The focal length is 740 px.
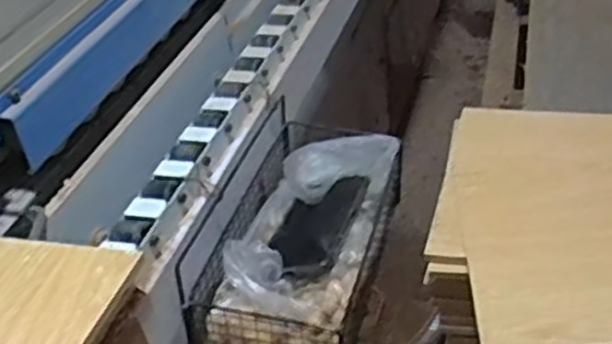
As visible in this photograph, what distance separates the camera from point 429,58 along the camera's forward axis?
2382 millimetres

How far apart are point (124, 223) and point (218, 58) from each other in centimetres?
37.7

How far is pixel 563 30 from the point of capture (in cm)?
119.5

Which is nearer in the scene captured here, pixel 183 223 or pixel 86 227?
pixel 183 223

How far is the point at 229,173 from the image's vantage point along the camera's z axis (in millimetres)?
687

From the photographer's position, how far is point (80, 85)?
0.692m

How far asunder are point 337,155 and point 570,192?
0.230m

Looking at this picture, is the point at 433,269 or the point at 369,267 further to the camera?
the point at 369,267

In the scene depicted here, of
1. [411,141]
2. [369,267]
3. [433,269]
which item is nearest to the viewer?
[433,269]

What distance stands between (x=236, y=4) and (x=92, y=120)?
0.368m

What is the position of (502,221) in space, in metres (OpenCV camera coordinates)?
(0.170, 0.043, 0.629)

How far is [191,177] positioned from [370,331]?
107.0cm

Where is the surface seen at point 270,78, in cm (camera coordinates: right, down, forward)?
(-3.6, -9.9, 79.0)

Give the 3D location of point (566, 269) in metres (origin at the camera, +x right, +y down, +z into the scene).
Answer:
(0.207, 0.079, 0.576)

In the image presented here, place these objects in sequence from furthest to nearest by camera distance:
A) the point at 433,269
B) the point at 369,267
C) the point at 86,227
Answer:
the point at 86,227 → the point at 369,267 → the point at 433,269

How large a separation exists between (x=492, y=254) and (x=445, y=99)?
1.782 metres

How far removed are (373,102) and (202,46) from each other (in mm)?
802

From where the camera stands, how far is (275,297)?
654 millimetres

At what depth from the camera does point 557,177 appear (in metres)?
0.672

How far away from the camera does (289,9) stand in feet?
2.858

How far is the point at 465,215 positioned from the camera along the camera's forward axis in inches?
25.07

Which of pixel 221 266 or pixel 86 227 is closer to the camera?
pixel 221 266

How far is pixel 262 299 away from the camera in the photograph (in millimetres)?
656
